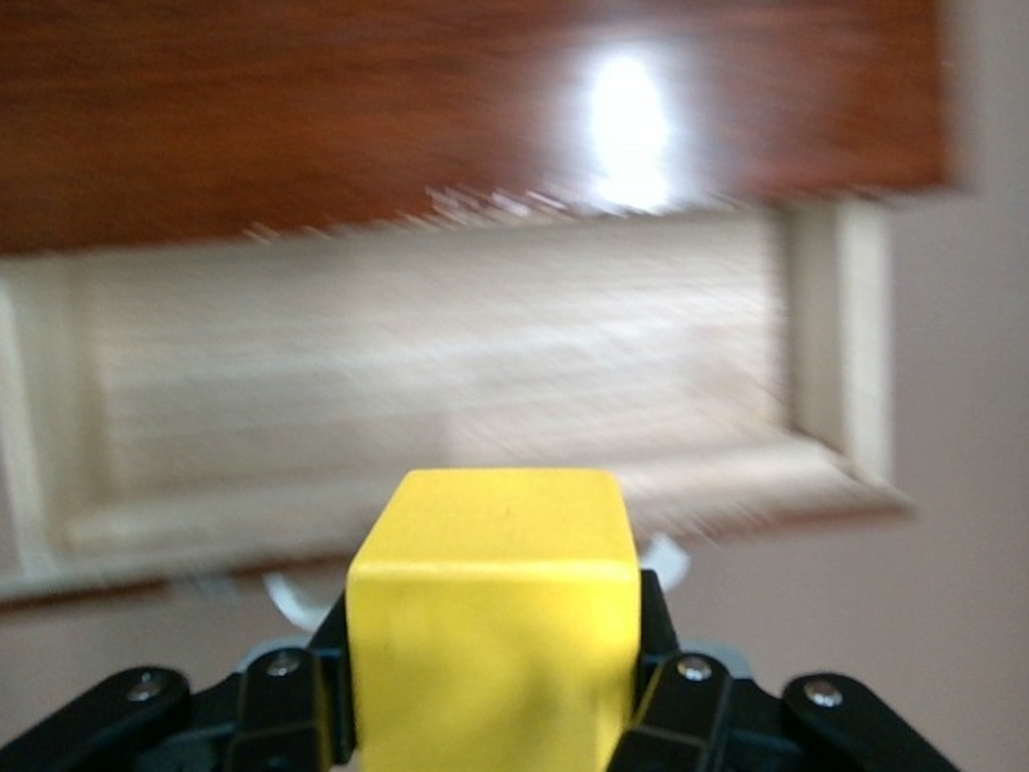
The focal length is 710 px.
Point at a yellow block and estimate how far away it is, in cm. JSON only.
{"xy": [494, 576], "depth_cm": 12.0}
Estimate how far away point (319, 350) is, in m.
0.297
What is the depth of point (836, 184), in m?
0.227
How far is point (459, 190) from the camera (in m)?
0.213
